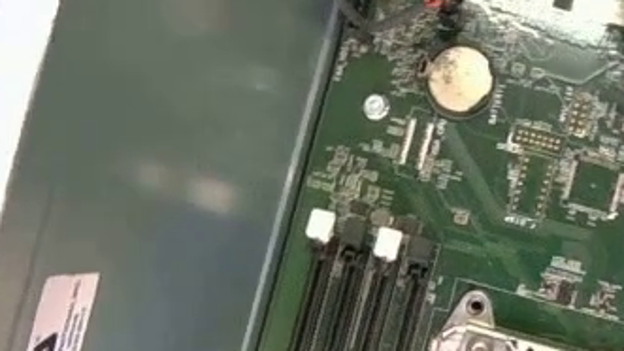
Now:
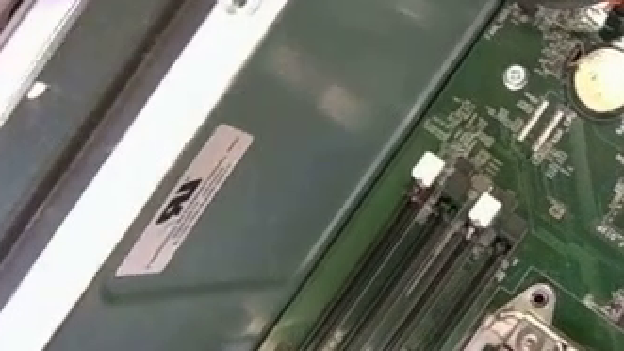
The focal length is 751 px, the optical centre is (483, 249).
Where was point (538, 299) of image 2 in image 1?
[475, 306]
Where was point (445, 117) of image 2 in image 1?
[325, 169]
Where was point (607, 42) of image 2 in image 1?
[449, 42]
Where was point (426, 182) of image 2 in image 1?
[324, 237]
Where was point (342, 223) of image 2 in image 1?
[265, 304]
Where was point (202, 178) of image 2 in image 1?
[57, 332]
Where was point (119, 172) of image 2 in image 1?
out of view
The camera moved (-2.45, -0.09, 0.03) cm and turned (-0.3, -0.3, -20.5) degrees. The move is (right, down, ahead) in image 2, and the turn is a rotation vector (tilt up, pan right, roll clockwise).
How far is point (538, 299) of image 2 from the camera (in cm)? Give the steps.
In image 1: (475, 306)
Lens distortion: small
Corrected for the turn = (475, 306) rotated by (0.3, 0.3, 20.5) degrees = (460, 296)
Parallax in x = 460 - 538 = -78 px
Pixels from centre = 460 - 483 = -23 px
Depth = (focal length * move right - pixels from centre * move ahead) / parallax = (751 * (-2.45) - (-23) * 0.03) / (-78) = (-1839.95 - (-0.69)) / (-78) = -1839.26 / (-78) = 23.6 cm
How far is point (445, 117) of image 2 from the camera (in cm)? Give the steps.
In image 1: (325, 169)
Lens distortion: small
Corrected for the turn = (325, 169) rotated by (0.3, 0.3, 20.5) degrees = (368, 116)
Parallax in x = 368 - 445 = -77 px
Pixels from centre = 368 - 483 = -115 px
Depth = (focal length * move right - pixels from centre * move ahead) / parallax = (751 * (-2.45) - (-115) * 0.03) / (-77) = (-1839.95 - (-3.45)) / (-77) = -1836.5 / (-77) = 23.9 cm
